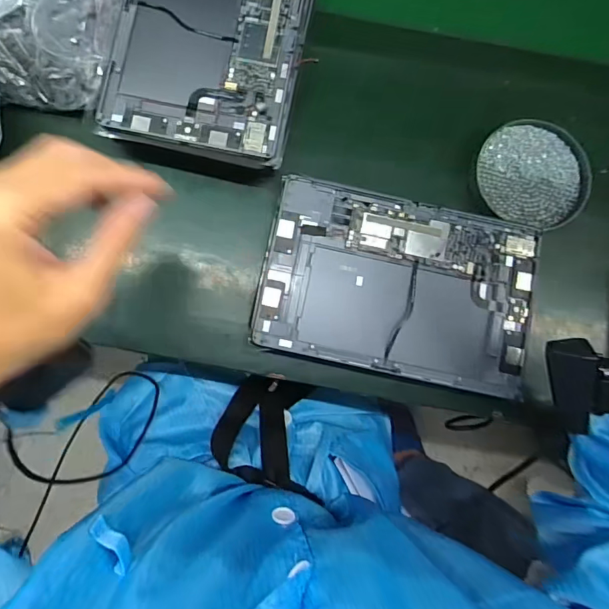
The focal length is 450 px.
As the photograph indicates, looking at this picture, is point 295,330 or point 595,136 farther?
point 595,136

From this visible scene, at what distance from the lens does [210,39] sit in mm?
408

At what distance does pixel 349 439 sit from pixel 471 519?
0.410 m

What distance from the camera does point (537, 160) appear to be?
53.3 centimetres

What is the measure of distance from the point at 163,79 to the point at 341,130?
0.219 m

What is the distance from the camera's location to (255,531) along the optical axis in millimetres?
351

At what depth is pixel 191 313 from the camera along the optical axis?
0.455 m

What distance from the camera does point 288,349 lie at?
0.434m

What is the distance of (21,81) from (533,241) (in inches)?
21.28

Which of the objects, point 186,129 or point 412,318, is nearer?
point 186,129

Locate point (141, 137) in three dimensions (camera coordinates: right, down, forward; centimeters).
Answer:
(-15.6, -15.9, 39.5)

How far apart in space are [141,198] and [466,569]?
33.3 centimetres

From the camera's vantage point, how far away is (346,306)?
0.449 metres

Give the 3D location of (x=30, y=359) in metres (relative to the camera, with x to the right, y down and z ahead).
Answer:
(-0.141, 0.028, 0.213)

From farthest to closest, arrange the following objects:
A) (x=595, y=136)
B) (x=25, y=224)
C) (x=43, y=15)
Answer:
(x=595, y=136), (x=43, y=15), (x=25, y=224)

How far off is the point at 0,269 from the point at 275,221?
11.26 inches

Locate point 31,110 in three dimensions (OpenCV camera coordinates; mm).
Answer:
(-294, -209, 427)

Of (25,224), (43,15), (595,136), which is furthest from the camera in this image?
(595,136)

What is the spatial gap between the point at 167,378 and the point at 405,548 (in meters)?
0.374

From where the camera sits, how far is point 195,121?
0.402 metres

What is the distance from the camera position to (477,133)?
1.683 ft

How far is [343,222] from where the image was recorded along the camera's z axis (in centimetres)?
45.6

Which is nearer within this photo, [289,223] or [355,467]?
[289,223]
